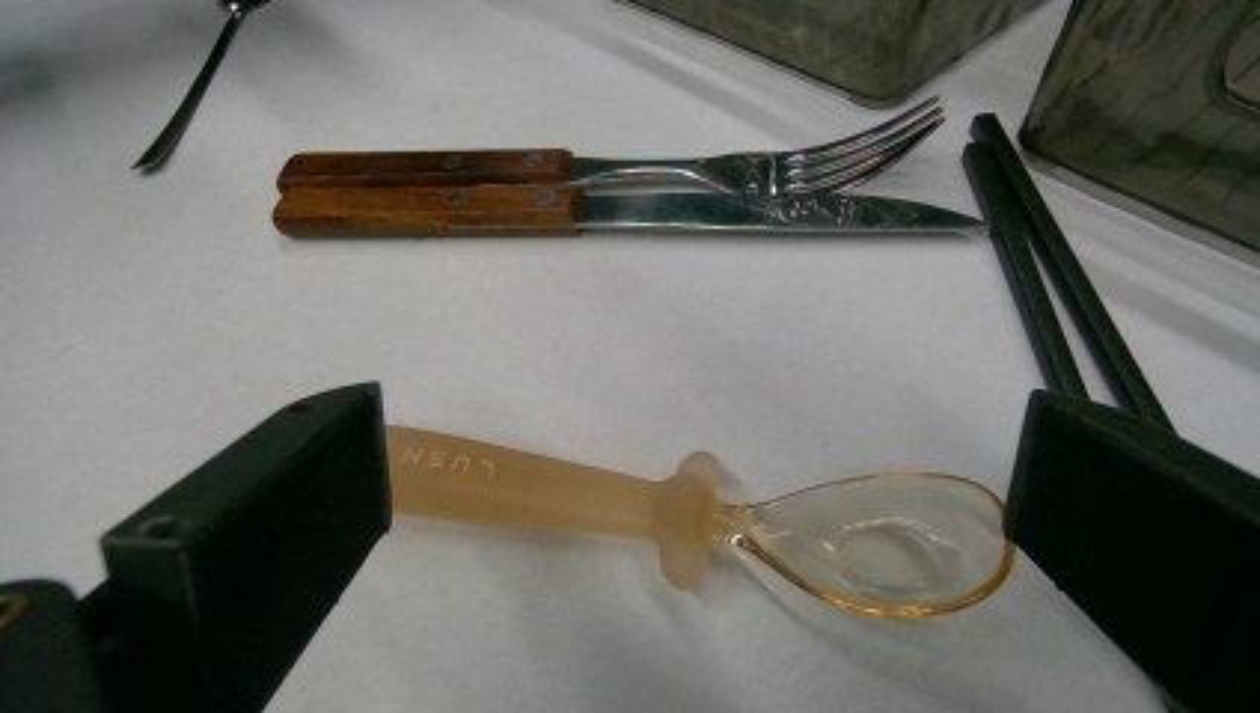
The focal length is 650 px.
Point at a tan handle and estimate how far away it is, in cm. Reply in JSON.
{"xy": [322, 212], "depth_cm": 19.3}
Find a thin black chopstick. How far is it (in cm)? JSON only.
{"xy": [1118, 363], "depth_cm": 13.4}
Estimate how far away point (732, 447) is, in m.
0.139
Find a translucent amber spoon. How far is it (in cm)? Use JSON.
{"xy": [887, 542], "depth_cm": 12.1}
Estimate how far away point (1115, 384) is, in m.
0.134
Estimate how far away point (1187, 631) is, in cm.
6.5
